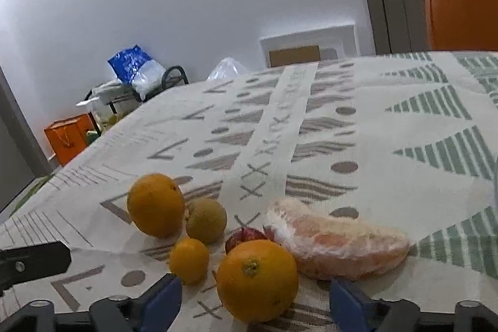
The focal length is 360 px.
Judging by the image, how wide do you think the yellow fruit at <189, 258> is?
about 2.2 centimeters
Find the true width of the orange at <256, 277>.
about 3.6 centimeters
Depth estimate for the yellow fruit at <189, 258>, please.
about 19.0 centimeters
